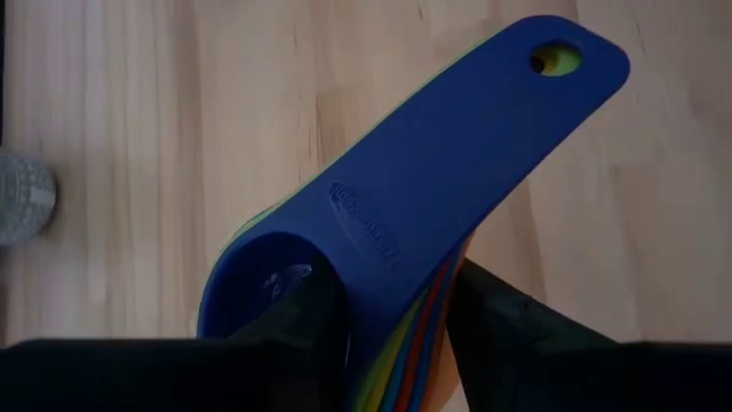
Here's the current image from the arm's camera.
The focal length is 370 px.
What distance is the dark blue cup near x=435, y=196 from the camera at?
Answer: around 8.0 cm
Distance from camera: which is greater, the spot at pixel x=98, y=275 or the spot at pixel x=612, y=142?
Answer: the spot at pixel x=98, y=275
how far between the spot at pixel x=86, y=126 and the dark blue cup near x=435, y=196
Answer: around 42.5 cm
